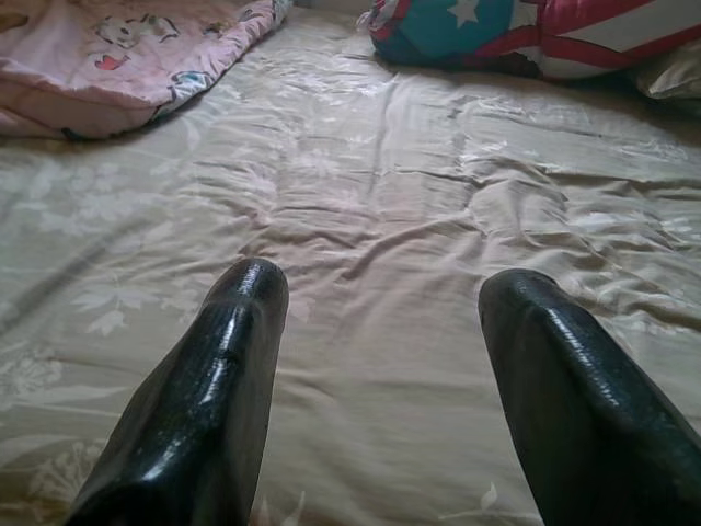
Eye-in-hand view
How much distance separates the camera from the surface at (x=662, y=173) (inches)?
29.3 in

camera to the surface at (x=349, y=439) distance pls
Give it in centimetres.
34.3 cm

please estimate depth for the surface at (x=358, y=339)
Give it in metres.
0.418 m

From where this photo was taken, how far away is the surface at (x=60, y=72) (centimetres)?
76.5 cm

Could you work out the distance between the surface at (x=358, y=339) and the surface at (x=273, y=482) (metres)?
0.148 m

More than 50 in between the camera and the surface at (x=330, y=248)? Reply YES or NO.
NO

